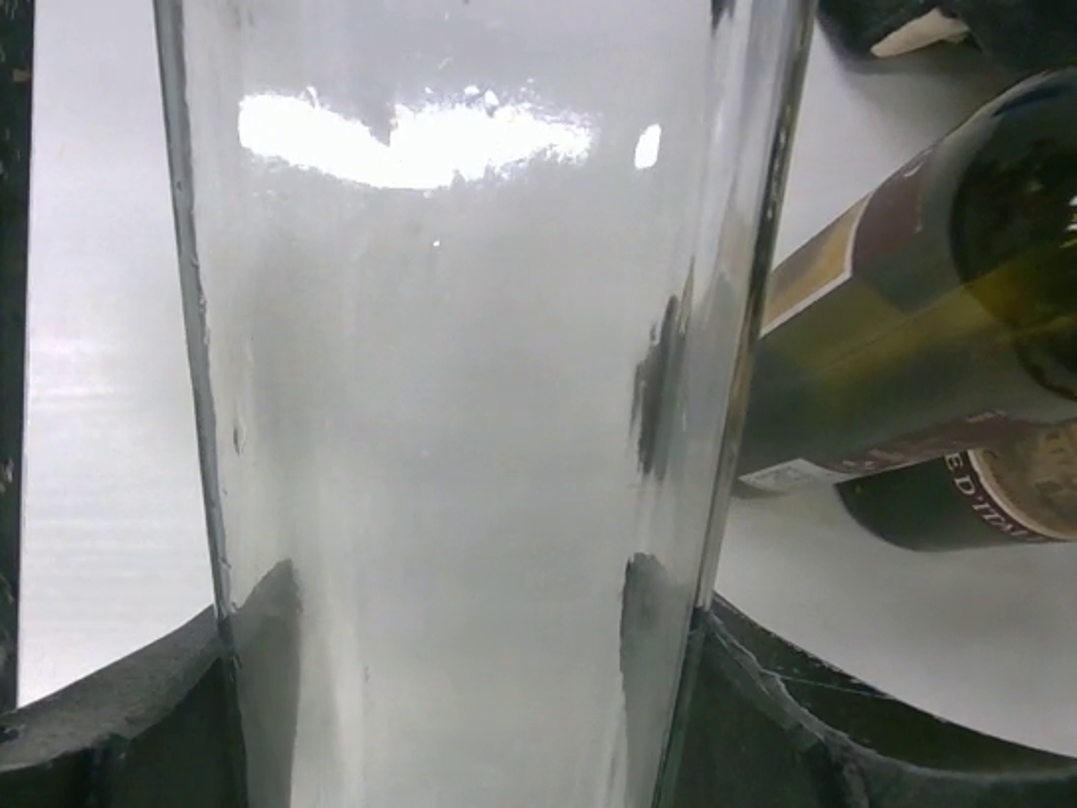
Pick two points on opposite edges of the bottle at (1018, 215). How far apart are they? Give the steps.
Real size: about 6.9 cm
Edges: (987, 105), (1075, 417)
Size in pixels = sqrt((1075 - 987)^2 + (417 - 105)^2) = 324 px
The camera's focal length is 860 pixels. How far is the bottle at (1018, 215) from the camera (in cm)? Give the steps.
Distance = focal length * real size / size in pixels = 860 * 6.9 / 324 = 18.3 cm
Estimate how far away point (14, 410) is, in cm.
31.7
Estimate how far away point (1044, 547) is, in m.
0.37
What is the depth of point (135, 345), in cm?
32.6
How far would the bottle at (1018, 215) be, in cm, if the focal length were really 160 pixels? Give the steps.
Distance = focal length * real size / size in pixels = 160 * 6.9 / 324 = 3.4 cm
